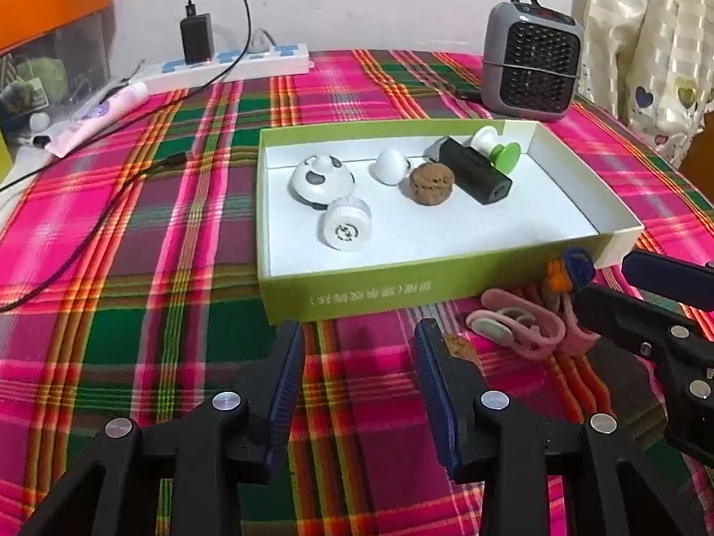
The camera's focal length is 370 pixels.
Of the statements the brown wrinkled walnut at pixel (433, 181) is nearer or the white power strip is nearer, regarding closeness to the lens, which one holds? the brown wrinkled walnut is nearer
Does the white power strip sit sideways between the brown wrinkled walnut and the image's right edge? no
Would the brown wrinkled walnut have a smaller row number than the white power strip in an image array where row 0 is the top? no
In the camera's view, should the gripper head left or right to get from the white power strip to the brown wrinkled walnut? right
